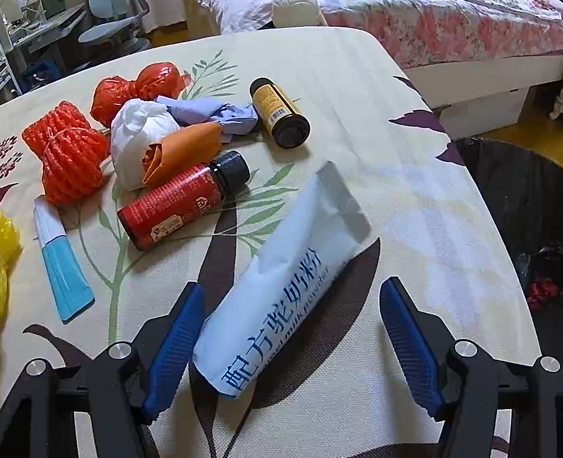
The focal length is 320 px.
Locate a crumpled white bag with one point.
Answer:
[141,140]

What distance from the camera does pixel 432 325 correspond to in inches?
3.36

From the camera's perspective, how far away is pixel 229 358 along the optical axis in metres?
0.099

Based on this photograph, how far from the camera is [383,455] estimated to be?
0.299 feet

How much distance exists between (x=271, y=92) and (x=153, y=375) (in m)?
0.176

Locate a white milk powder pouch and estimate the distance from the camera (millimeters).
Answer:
[283,279], 110 millimeters

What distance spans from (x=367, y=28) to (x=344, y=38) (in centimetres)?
37.0

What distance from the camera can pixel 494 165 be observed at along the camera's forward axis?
0.293 m

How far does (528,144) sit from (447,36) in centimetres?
83.1

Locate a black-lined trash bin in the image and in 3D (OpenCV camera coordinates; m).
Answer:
(560, 243), at (0.336, 0.025, 0.270)

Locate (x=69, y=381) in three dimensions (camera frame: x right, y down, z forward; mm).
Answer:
(-60, 44, 67)

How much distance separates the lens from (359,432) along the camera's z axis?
98 mm

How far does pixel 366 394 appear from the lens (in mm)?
107

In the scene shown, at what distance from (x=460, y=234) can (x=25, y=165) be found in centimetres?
34.4

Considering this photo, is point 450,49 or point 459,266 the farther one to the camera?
point 450,49

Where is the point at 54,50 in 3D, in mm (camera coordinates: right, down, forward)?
(-1904, -1421, 1778)

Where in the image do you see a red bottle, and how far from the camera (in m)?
[180,201], 0.146 m

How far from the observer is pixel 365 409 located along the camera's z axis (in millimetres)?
103

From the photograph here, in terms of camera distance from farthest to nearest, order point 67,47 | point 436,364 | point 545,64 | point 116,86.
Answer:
1. point 67,47
2. point 545,64
3. point 116,86
4. point 436,364

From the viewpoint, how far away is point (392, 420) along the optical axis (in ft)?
0.326

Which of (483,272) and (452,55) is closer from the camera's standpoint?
(483,272)

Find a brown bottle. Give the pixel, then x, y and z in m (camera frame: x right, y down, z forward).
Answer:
(280, 114), at (-0.001, -0.066, 0.174)
